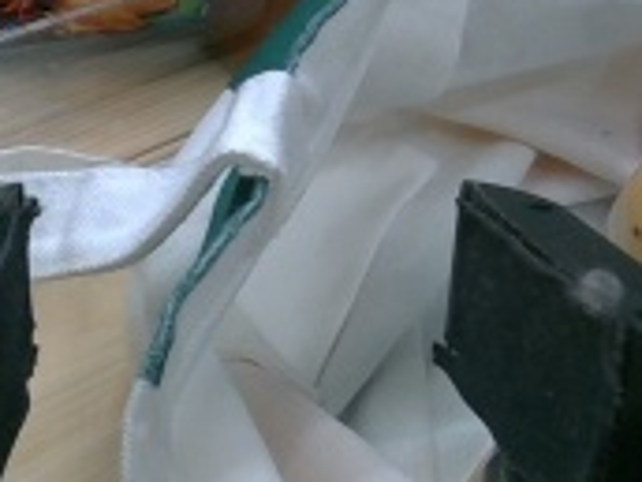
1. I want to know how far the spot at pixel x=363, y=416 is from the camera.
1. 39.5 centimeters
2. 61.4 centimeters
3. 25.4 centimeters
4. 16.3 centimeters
3
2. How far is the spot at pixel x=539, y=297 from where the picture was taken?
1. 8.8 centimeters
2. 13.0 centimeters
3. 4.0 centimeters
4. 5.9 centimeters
1
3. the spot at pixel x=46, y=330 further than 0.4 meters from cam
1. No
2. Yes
1
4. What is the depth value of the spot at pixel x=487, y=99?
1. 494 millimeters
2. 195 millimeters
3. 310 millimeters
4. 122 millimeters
3
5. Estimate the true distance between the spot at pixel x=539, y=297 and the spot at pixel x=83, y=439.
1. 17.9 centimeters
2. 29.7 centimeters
1
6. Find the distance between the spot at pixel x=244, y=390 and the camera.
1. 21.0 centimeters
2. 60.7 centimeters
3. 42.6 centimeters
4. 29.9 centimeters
1
